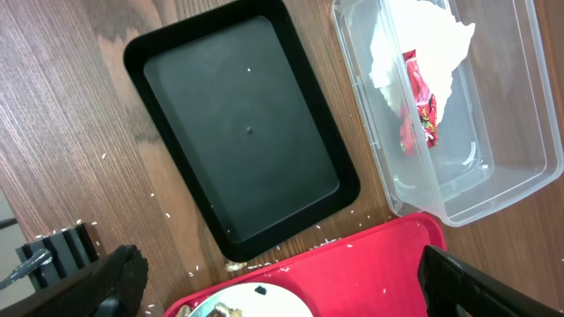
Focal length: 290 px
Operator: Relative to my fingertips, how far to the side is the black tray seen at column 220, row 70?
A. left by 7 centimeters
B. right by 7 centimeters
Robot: A.
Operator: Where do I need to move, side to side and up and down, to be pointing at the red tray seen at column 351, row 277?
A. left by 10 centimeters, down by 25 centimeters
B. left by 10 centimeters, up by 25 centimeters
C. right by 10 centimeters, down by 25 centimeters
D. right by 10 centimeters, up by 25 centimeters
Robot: C.
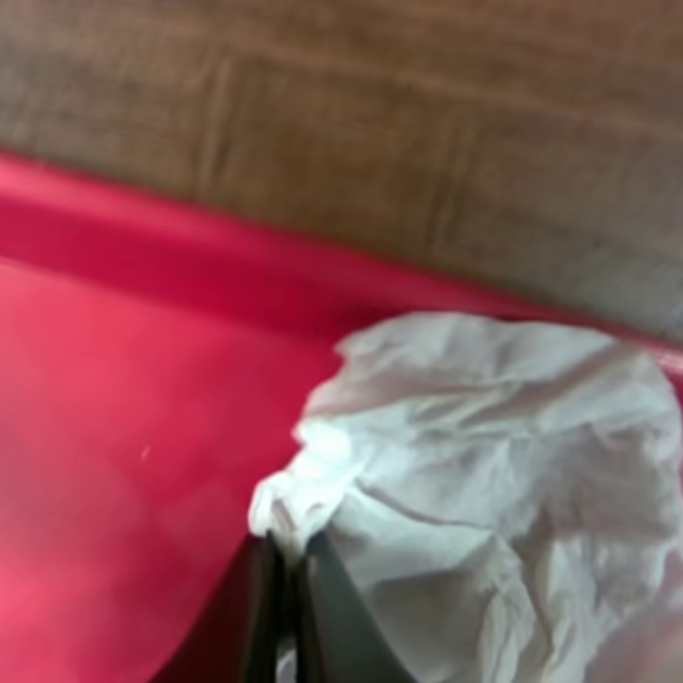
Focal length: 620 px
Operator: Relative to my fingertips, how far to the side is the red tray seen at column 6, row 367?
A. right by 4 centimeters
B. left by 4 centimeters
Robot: B.
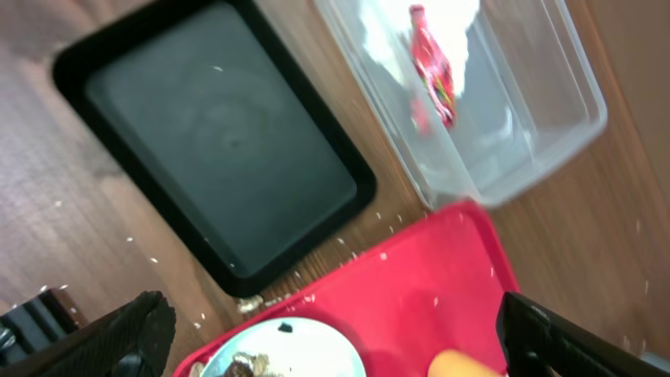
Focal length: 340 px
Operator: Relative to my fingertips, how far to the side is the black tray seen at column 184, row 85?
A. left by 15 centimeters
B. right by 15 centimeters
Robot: A.
